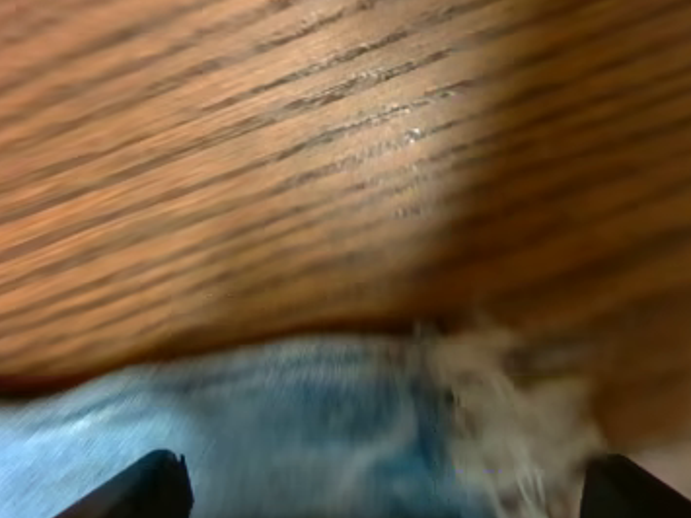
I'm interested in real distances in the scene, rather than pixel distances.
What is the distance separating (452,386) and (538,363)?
1.3 cm

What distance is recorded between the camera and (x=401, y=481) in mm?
103

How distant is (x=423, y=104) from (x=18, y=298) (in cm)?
7.5

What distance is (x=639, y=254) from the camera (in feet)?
0.278

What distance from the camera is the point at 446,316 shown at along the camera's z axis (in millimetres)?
93

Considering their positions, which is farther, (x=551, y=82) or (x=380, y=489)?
(x=380, y=489)

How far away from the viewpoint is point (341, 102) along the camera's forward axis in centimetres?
8.7

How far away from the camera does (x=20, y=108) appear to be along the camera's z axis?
9.7 centimetres

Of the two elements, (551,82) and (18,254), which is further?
(18,254)

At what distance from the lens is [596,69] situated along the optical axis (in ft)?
0.257

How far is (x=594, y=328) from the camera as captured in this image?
8.9cm

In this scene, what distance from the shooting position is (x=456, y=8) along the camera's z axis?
80 mm

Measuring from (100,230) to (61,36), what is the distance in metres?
0.029

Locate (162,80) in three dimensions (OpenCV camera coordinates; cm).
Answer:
(-2.6, -2.5, 9.1)

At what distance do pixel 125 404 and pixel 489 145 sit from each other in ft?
0.244

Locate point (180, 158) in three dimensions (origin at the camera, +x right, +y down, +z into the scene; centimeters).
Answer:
(-2.4, -1.5, 9.4)

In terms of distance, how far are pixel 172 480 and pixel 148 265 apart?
0.033 meters

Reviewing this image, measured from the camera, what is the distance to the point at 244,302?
3.93 inches

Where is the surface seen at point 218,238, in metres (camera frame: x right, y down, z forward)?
(-0.019, -0.003, 0.097)

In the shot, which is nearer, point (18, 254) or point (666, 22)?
point (666, 22)
